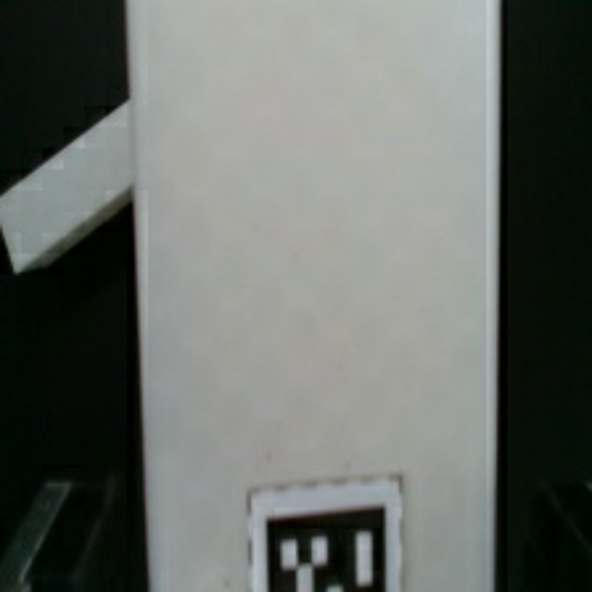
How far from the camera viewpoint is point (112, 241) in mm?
199

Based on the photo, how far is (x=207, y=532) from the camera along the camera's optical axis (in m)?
0.067

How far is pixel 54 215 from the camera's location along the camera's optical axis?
188 mm

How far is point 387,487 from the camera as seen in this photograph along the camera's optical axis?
0.225ft

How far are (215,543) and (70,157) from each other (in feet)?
0.526

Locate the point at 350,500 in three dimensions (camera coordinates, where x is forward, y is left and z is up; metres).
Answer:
(0.068, -0.008, -0.019)

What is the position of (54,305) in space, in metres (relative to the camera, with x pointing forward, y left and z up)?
(0.199, 0.117, -0.004)

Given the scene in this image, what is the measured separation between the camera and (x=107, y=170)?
18.9cm

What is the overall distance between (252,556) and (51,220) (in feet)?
0.540

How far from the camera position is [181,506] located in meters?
0.066

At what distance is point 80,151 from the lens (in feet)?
0.617

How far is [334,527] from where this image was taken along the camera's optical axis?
2.67 inches

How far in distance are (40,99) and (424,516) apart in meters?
0.207

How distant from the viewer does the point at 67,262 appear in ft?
0.650

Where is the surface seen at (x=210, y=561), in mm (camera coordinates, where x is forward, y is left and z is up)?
(67, 14, -24)

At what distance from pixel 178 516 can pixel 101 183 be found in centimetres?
15.0

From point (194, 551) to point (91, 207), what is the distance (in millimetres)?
152
